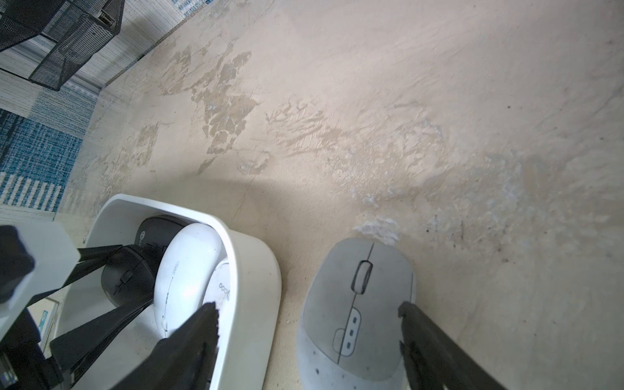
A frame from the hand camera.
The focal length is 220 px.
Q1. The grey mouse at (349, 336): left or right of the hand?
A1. Right

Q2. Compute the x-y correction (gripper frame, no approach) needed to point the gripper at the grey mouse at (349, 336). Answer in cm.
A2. 2.2cm right, 2.9cm down

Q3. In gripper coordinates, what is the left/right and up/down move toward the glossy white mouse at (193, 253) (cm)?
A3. 10.7cm left, 4.9cm down

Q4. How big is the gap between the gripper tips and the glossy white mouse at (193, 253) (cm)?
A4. 15.0cm

